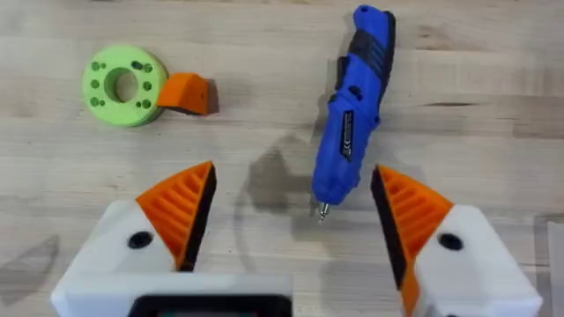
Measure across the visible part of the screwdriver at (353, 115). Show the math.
Real size ~ 5.3 cm
Edge pixels: (329, 110), (379, 121)
Apparent size = sqrt((379 - 329)**2 + (121 - 110)**2) = 51 px
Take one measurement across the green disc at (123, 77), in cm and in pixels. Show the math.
Real size ~ 8.6 cm
Edge pixels: (116, 125), (129, 46)
Apparent size = sqrt((129 - 116)**2 + (125 - 46)**2) = 80 px
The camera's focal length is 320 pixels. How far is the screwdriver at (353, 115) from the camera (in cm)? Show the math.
Distance from the camera = focal length * real size / apparent size = 320 * 5.3 / 51 = 33.3 cm
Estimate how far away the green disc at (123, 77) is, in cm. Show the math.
Distance from the camera = focal length * real size / apparent size = 320 * 8.6 / 80 = 34.4 cm
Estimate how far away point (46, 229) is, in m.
0.38
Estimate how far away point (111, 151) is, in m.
0.37
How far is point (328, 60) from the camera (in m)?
0.35
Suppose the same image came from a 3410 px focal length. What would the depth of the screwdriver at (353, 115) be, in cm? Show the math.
Distance from the camera = focal length * real size / apparent size = 3410 * 5.3 / 51 = 354.4 cm
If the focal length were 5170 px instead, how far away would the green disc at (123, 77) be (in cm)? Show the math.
Distance from the camera = focal length * real size / apparent size = 5170 * 8.6 / 80 = 555.8 cm
